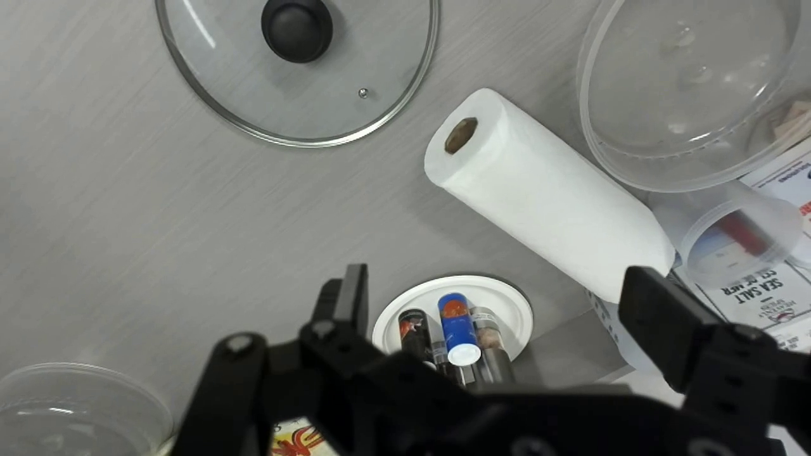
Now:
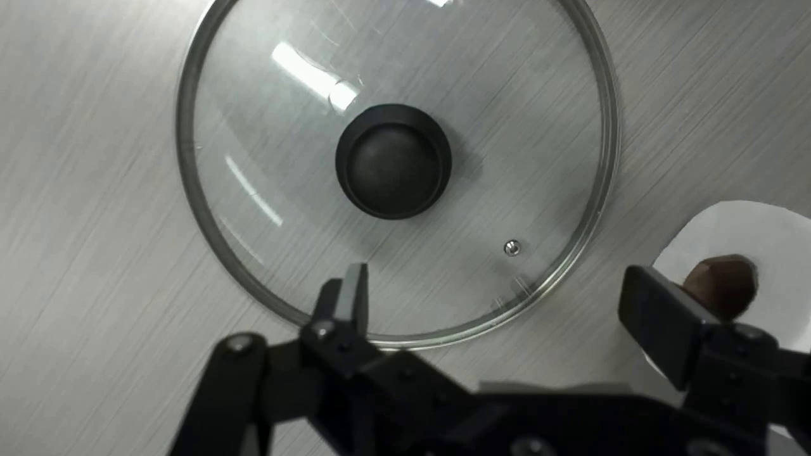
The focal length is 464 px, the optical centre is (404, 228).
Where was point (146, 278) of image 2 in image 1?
[122, 70]
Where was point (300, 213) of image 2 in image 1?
[233, 45]
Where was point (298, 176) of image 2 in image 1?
[234, 20]
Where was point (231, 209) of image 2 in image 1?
[186, 33]
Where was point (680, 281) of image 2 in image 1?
[452, 129]
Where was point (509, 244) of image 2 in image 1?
[362, 91]
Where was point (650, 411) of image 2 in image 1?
on the gripper
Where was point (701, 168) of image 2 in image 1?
[481, 65]
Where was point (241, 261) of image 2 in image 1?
[190, 70]
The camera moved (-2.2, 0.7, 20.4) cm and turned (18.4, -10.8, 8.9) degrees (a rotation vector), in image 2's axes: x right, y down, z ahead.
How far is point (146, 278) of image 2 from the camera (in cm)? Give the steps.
Match in image 1: (122, 70)
Lens distortion: small
Without the rotation = (122, 70) rotated by (-18.4, 10.8, -8.9) degrees = (232, 264)
Parallax in x = 232 − 146 = 86 px
Pixels from centre = 232 − 404 = -172 px
Depth = (focal length × move right − pixels from centre × move ahead) / parallax = (464 × (-2.2) − (-172) × 20.4) / 86 = (-1020.8 − (-3508.8)) / 86 = 2488 / 86 = 28.9 cm
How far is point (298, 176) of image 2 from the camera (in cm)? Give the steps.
Match in image 1: (234, 20)
Lens distortion: small
Without the rotation = (234, 20) rotated by (-18.4, 10.8, -8.9) degrees = (322, 205)
Parallax in y = 205 − 176 = 29 px
Pixels from centre = 205 − 228 = -23 px
Depth = (focal length × move down − pixels from centre × move ahead) / parallax = (464 × 0.7 − (-23) × 20.4) / 29 = (324.8 − (-469.2)) / 29 = 794 / 29 = 27.4 cm
